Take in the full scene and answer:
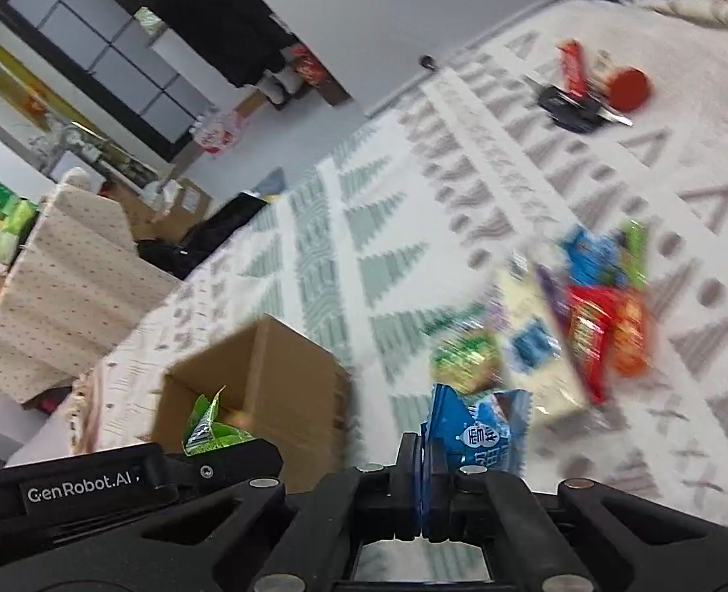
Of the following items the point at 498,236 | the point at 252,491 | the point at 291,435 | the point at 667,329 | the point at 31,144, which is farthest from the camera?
the point at 31,144

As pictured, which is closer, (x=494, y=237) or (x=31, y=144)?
(x=494, y=237)

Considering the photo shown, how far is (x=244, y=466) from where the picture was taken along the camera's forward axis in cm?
16.2

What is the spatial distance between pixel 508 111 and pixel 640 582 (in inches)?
18.67

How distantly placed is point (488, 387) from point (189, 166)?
3.026 meters

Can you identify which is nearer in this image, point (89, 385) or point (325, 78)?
point (89, 385)

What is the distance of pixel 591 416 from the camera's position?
0.833 feet

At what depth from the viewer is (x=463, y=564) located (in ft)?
0.832

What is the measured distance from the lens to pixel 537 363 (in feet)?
0.862

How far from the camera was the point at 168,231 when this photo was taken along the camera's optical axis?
203.4cm

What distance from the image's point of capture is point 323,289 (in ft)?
1.635

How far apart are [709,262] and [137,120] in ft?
11.632

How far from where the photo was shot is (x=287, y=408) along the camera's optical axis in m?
0.326

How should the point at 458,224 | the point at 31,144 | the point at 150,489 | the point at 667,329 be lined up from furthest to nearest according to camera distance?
the point at 31,144 > the point at 458,224 > the point at 667,329 > the point at 150,489

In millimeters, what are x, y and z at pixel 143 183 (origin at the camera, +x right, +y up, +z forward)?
(-1580, 806, 3177)

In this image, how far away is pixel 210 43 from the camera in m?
2.081

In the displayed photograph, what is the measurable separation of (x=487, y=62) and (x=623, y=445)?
18.36 inches

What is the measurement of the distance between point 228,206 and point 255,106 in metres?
1.499

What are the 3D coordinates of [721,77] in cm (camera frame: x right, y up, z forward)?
(26.5, 17.6, 27.4)

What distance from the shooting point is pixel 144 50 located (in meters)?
2.704

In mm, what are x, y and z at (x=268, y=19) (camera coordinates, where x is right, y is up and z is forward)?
(-477, 1289, 2008)

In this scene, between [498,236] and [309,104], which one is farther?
[309,104]

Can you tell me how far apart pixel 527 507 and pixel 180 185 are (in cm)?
231.6
